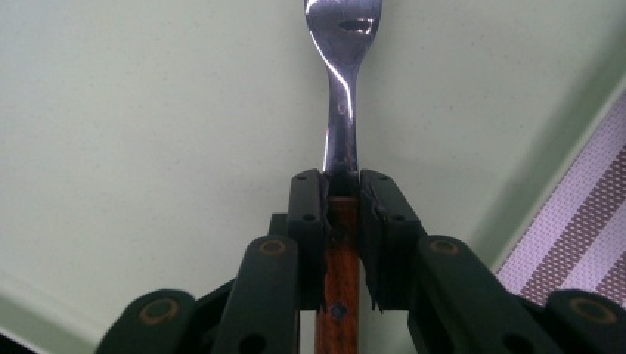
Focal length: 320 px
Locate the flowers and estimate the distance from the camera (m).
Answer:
No flowers in view, so I can't say.
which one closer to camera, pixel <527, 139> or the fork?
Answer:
The fork is closer to the camera.
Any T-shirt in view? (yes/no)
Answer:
No.
